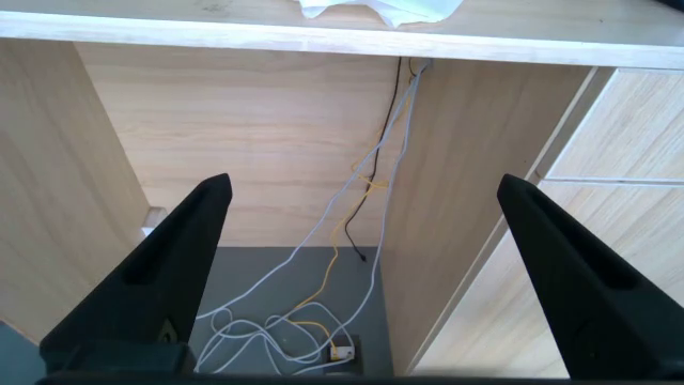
Query: From the point at (398,71), how far is the point at (76,151)? (Unit: centimeters)
Result: 72.1 centimetres
Query: Is distance camera to the point at (114,206) smaller than 60 centimetres?
Result: Nope
Query: I'd like to know the distance between the point at (114,206) and the point at (138,99). (Unit: centimeters)
Result: 27.6 centimetres
